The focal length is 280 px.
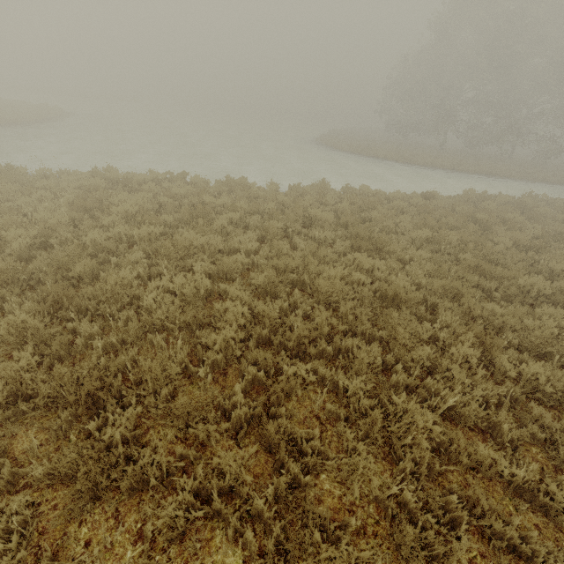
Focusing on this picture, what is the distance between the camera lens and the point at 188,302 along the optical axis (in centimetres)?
530

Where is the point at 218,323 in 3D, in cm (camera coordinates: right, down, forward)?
(-101, 67, 451)

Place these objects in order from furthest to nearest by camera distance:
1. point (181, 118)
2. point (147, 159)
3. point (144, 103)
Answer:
1. point (144, 103)
2. point (181, 118)
3. point (147, 159)

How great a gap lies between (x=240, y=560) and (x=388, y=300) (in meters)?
4.72

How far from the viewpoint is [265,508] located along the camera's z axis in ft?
8.87

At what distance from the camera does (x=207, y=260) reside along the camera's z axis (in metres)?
6.52

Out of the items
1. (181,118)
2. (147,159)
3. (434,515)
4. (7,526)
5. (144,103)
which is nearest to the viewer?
(7,526)

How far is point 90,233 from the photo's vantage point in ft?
21.1

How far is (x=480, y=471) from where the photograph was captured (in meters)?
3.43

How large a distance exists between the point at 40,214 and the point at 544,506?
35.1 ft

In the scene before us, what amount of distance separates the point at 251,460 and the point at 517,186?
2826 centimetres

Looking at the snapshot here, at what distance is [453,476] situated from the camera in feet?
11.1

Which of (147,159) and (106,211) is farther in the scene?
(147,159)

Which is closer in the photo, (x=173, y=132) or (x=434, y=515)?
(x=434, y=515)

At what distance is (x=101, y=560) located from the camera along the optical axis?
2422 mm

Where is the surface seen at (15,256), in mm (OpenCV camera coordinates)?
(-5417, -528, 5730)

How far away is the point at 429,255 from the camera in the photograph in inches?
305

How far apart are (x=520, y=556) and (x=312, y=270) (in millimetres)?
5066

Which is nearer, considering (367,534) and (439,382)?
(367,534)

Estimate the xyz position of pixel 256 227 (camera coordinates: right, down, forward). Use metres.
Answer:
(-0.78, -1.67, 8.71)

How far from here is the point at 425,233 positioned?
8633 millimetres

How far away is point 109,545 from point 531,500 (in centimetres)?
441
